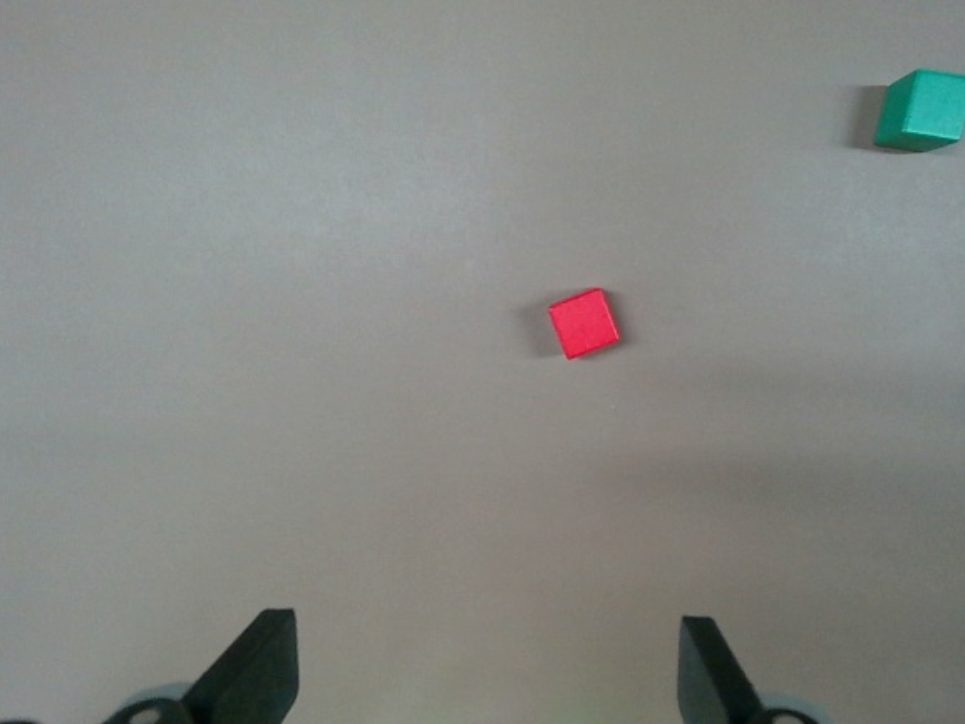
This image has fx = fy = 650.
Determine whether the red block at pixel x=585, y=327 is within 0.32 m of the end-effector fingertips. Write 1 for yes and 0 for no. 0
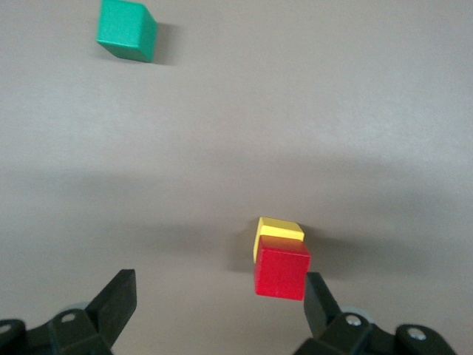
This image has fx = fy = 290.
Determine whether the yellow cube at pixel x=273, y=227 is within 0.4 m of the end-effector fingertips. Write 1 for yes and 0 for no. 1
